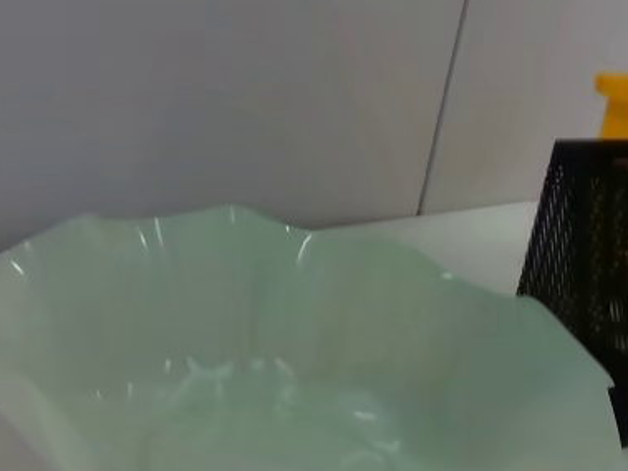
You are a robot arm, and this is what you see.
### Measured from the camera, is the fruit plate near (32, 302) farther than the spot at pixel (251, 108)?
nope

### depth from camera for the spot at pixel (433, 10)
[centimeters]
about 62 centimeters

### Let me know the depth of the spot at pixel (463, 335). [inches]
about 16 inches

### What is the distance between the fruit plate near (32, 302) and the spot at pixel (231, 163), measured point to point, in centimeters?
about 22 centimeters

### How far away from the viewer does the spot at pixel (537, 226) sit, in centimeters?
about 44 centimeters

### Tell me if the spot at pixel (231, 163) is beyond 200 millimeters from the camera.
yep

